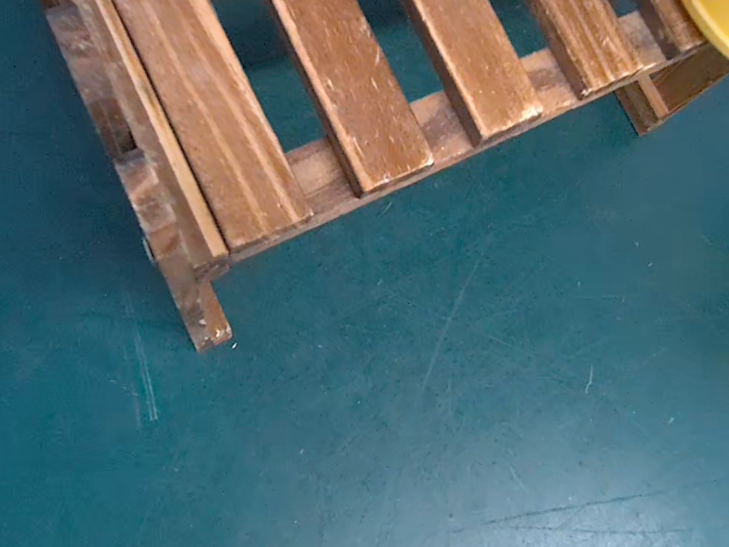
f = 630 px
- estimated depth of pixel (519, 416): 12.7 inches
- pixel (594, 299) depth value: 13.5 inches
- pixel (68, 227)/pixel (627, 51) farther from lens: pixel (68, 227)
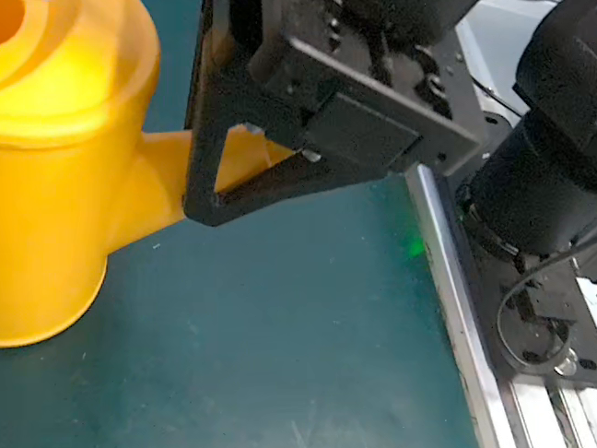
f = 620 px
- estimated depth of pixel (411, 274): 13.6 inches
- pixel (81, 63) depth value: 6.9 inches
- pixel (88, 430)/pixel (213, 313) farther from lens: pixel (213, 313)
